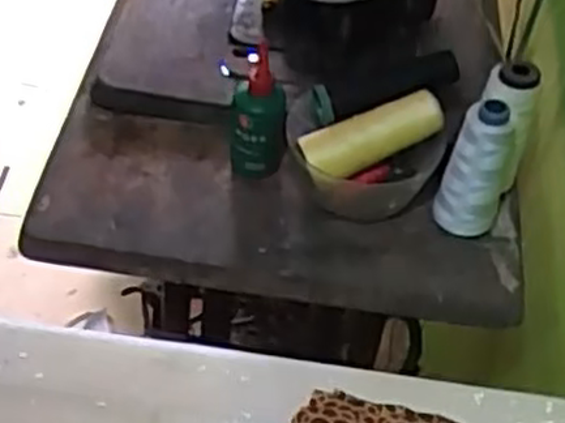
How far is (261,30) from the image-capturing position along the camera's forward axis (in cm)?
87.1

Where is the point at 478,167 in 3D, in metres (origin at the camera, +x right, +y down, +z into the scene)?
(0.142, -0.032, 0.691)

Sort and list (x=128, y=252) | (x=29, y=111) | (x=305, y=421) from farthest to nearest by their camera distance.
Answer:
(x=29, y=111) → (x=128, y=252) → (x=305, y=421)

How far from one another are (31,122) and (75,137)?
1.227 m

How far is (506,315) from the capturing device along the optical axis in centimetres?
71.0

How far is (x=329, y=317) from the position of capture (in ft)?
3.573

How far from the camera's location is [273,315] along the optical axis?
1.082 metres

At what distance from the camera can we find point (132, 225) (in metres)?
0.716

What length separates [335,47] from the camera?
32.20 inches

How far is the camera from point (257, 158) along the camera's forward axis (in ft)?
2.463

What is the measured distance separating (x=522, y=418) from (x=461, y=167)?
0.609 feet

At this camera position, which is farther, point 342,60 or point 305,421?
point 342,60

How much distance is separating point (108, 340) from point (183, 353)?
0.171 ft

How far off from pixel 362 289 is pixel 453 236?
0.093 m

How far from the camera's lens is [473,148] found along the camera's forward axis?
0.681m

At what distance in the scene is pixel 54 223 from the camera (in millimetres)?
718

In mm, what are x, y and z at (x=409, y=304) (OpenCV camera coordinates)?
(94, 70, 697)

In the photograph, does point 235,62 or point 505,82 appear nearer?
point 505,82

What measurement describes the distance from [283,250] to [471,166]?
6.04 inches

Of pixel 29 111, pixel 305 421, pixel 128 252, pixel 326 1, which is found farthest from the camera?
pixel 29 111

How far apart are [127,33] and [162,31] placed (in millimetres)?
35

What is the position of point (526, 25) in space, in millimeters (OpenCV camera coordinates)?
(231, -177, 911)
